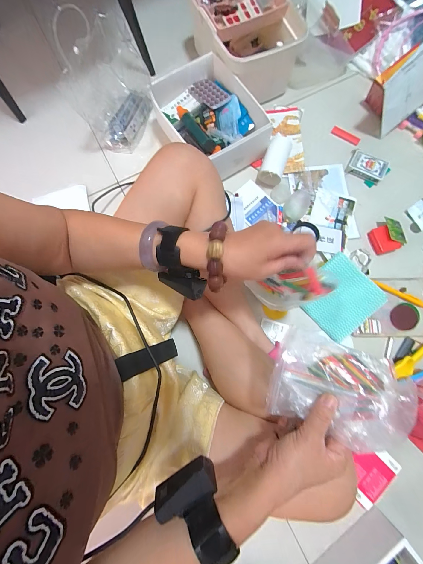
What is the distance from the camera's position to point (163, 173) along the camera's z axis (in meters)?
0.378

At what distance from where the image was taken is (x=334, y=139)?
630 millimetres

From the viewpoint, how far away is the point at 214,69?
0.574 metres

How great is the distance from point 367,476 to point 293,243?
47.5cm

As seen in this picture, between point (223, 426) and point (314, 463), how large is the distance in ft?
0.478

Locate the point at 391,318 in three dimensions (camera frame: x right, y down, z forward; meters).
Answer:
(0.409, 0.084, 0.534)

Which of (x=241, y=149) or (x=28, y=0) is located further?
(x=28, y=0)

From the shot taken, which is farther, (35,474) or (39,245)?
(39,245)

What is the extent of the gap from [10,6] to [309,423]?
131.8 centimetres

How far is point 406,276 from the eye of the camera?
55.3 centimetres

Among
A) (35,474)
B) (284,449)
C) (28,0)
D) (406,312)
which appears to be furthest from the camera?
(28,0)

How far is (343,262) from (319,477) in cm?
40.9

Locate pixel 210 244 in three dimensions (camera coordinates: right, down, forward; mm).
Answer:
(-1, -43, 267)

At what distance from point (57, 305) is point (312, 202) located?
1.933 ft

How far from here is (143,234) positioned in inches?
12.10

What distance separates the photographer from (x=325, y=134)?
63.6cm

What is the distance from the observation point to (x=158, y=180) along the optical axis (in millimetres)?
386

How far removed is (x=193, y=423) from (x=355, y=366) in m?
0.247

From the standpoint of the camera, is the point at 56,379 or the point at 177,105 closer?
the point at 56,379

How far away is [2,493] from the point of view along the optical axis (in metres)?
0.152

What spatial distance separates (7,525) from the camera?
0.147 m

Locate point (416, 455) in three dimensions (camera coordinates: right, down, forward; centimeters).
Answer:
(42.4, 35.8, 48.5)

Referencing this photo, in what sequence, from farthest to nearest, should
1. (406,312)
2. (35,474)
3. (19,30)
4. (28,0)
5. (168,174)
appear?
(28,0) → (19,30) → (406,312) → (168,174) → (35,474)
